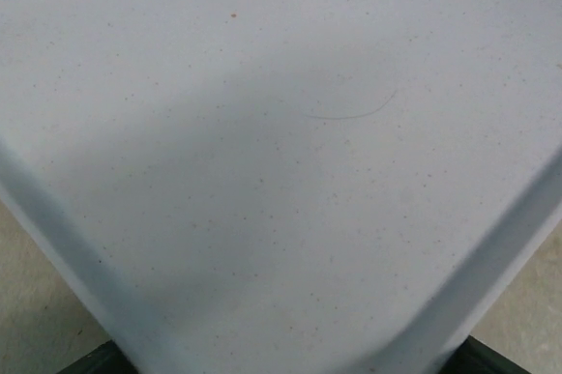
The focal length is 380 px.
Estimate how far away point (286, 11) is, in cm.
13.6
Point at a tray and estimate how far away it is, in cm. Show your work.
Pixel: (285, 188)
Opposite edges: (22, 227), (554, 227)
Span in the image = 554 - 22 = 532 px
Actual span ~ 15.9 cm
Distance = focal length * actual span / span in the image = 380 * 15.9 / 532 = 11.4 cm
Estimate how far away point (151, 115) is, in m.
0.12
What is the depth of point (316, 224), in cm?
11.2
